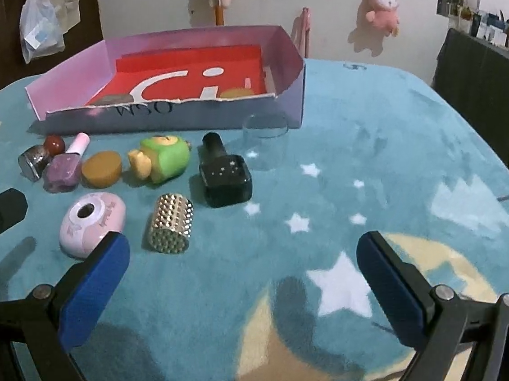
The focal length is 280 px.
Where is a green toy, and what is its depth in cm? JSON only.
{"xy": [162, 158], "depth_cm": 19.6}
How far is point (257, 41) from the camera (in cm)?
42.7
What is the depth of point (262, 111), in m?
0.26
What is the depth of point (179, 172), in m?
0.21
